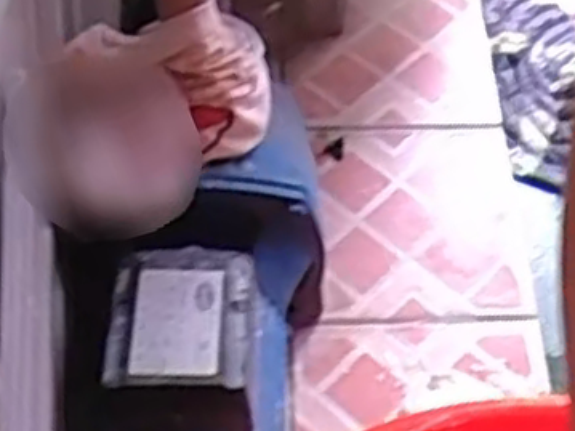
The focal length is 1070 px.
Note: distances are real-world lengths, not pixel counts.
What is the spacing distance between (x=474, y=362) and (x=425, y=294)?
0.075 metres

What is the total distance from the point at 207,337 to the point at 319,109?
41.7cm

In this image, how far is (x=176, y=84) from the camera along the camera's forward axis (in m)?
0.679

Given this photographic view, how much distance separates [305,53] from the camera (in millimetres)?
1056

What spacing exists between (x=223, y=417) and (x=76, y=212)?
0.534 ft

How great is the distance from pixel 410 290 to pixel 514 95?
0.638m

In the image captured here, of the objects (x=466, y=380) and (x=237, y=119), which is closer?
(x=237, y=119)

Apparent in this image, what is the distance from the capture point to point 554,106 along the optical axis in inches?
55.40

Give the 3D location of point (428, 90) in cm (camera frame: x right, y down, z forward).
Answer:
(13.4, -11.9, 101.6)

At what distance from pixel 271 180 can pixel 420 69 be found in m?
0.365

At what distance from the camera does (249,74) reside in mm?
717

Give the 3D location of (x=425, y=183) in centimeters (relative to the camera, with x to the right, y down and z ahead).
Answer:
(12.2, -2.8, 94.4)

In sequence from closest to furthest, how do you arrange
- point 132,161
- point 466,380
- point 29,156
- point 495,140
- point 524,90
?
point 29,156 < point 132,161 < point 466,380 < point 495,140 < point 524,90

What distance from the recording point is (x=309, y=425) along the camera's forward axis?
0.817 metres

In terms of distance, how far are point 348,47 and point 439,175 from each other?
0.179 meters

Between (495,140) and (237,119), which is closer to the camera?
(237,119)

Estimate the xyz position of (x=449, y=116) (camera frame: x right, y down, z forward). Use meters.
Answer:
(0.152, -0.093, 0.999)

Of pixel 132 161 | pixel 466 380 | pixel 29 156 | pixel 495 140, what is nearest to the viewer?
pixel 29 156

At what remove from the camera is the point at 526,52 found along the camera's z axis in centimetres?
148.4

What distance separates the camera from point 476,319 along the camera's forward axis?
2.829ft

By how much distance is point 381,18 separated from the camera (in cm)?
107.1

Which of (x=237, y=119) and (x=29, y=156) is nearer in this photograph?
(x=29, y=156)

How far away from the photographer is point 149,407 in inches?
24.04
